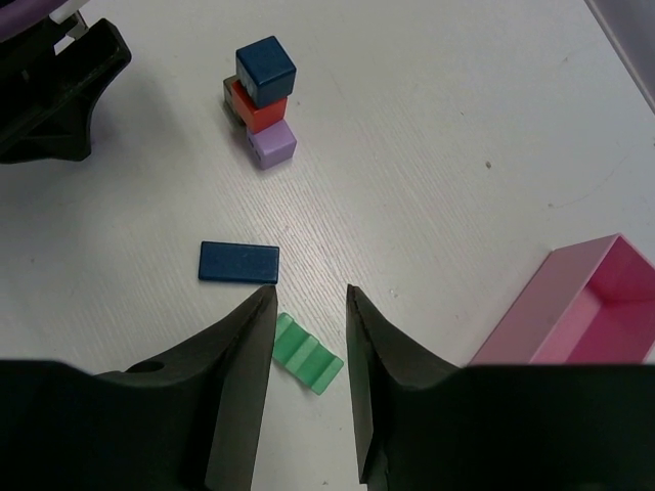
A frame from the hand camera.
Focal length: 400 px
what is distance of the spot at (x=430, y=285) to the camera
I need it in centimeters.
34.8 cm
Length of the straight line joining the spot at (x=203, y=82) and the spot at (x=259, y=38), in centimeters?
6.7 cm
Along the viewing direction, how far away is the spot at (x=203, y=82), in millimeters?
340 mm
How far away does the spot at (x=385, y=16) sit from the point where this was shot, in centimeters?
38.7 cm
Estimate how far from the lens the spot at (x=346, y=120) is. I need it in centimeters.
36.0 cm
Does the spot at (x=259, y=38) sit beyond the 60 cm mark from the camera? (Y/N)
N
